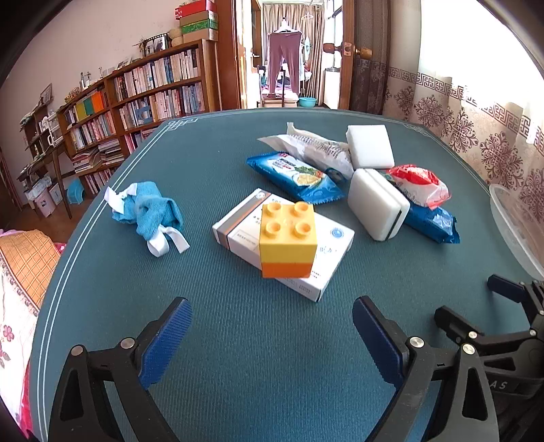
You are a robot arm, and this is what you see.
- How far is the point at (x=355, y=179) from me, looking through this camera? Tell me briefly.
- Approximately 18.4 centimetres.
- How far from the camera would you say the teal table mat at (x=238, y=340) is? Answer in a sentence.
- Its depth is about 12.8 centimetres.
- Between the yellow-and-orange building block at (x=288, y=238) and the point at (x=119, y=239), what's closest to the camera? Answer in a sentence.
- The yellow-and-orange building block at (x=288, y=238) sits closer.
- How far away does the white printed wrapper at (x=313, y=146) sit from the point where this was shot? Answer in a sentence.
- I'd say 22.9 centimetres.
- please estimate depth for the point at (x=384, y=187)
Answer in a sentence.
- The point at (x=384, y=187) sits about 16.4 centimetres away.
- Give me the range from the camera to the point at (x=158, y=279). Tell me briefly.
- Roughly 15.7 centimetres.
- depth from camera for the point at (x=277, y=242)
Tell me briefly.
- Roughly 11.1 centimetres.
